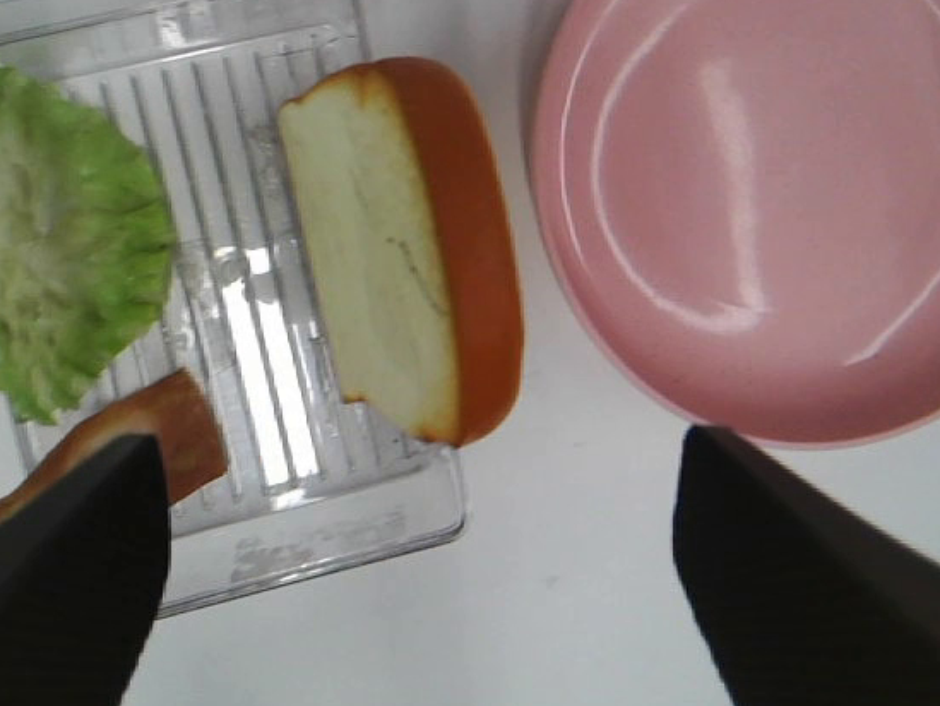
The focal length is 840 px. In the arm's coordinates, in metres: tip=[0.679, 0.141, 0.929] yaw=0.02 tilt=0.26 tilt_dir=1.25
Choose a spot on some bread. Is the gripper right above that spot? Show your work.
Bread: at (399, 271)
Spot straight below the gripper: (373, 332)
Gap right in the image ≈ 0.004 m
Gap up in the image ≈ 0.021 m
Image right, in the arm's axes = (cos(yaw), sin(yaw)) = (cos(0.02), sin(0.02)) = (1.000, 0.020)
Image up, in the arm's axes = (-sin(yaw), cos(yaw)) = (-0.020, 1.000)
Move = gap right * image right + gap up * image up = 0.004 * (1.000, 0.020) + 0.021 * (-0.020, 1.000) = (0.004, 0.021) m
Target = tip + move = (0.679, 0.141) + (0.004, 0.021) = (0.683, 0.162) m
Distance to move = sqrt(0.004^2 + 0.021^2) = 0.021 m
Lined up (within 0.02 m)? 0.021 >= 0.02, so no
